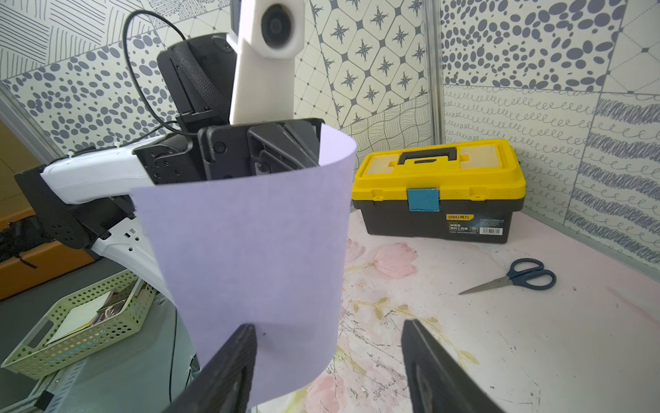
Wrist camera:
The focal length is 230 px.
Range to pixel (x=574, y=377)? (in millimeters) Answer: Estimated at 327 mm.
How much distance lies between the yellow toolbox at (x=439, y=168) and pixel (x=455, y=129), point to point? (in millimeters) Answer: They're about 323 mm apart.
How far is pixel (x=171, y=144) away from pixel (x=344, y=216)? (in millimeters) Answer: Somewhere around 239 mm.
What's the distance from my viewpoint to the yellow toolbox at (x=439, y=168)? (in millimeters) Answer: 512 mm.
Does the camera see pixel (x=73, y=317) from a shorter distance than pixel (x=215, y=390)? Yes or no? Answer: no
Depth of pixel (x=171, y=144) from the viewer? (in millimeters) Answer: Around 245 mm.
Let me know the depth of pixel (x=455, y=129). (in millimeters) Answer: Estimated at 746 mm.
